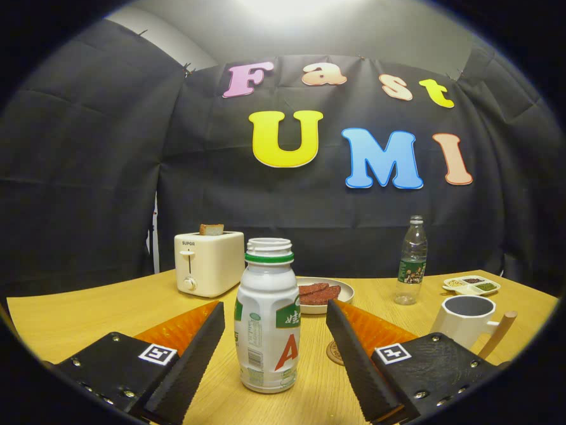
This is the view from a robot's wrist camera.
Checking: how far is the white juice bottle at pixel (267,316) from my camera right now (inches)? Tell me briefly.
From the lens, the white juice bottle at pixel (267,316) is about 4.8 in away.
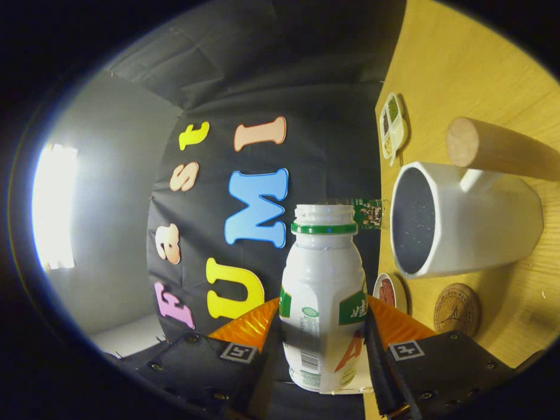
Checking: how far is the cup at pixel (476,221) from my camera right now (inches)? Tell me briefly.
From the lens, the cup at pixel (476,221) is about 2.6 in away.
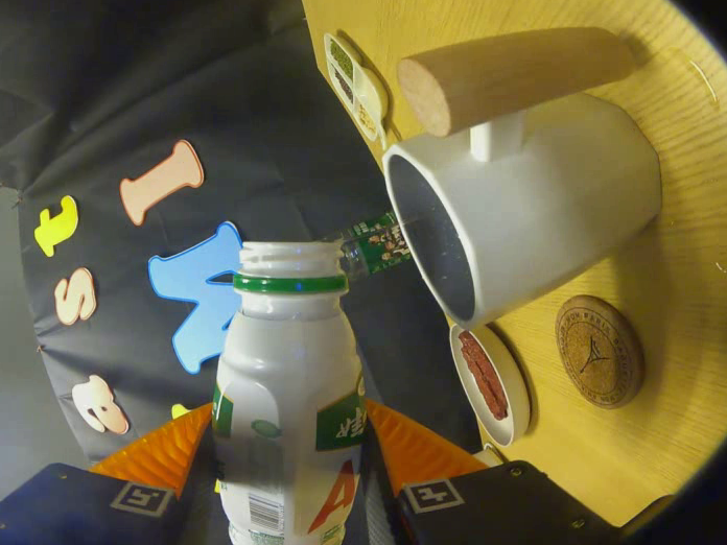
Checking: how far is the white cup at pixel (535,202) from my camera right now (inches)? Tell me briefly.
From the lens, the white cup at pixel (535,202) is about 4.1 in away.
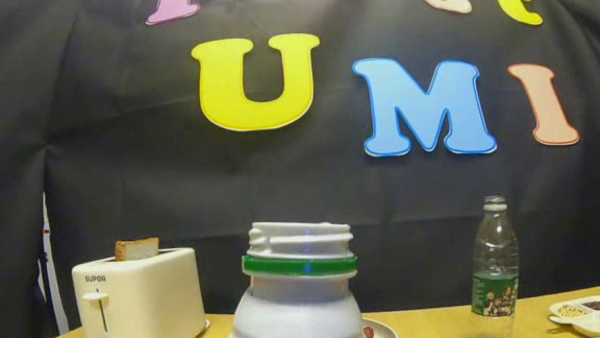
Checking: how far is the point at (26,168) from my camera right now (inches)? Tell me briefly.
From the lens, the point at (26,168) is about 27.5 in away.
